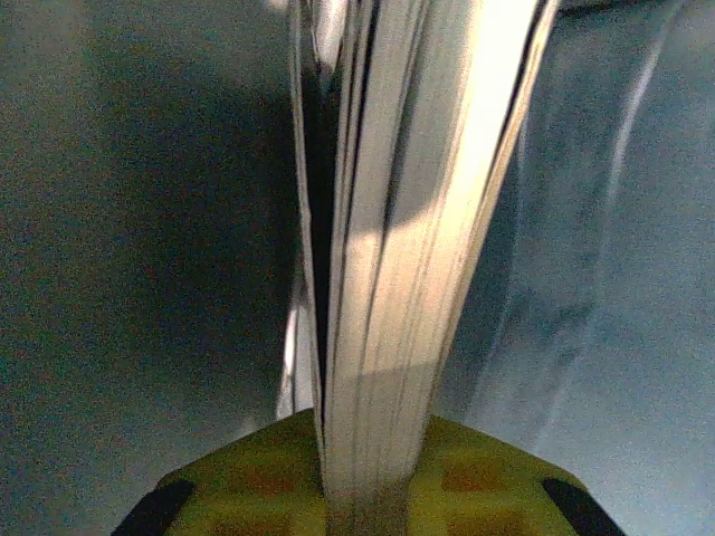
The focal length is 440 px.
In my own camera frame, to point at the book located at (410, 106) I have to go up.
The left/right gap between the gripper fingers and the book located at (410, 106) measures 0.4 centimetres to the right.
